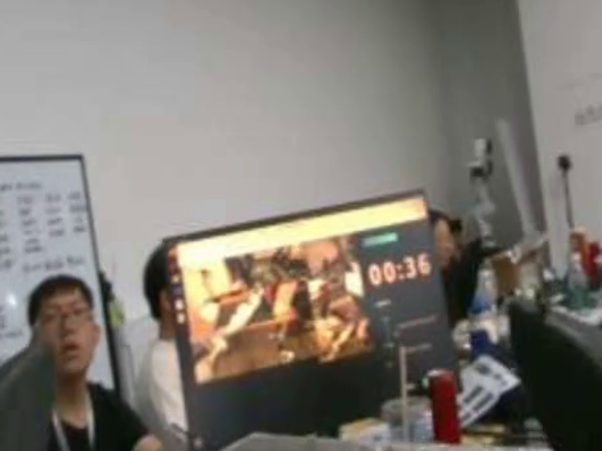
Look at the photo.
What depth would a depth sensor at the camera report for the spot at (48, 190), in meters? 2.75 metres.
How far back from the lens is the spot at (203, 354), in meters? 1.35 metres.
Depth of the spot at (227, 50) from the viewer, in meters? 4.01 metres.
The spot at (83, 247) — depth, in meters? 2.85 metres.
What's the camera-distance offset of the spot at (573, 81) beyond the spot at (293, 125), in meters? 0.85 metres.
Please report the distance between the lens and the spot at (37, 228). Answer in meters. 2.68 metres.
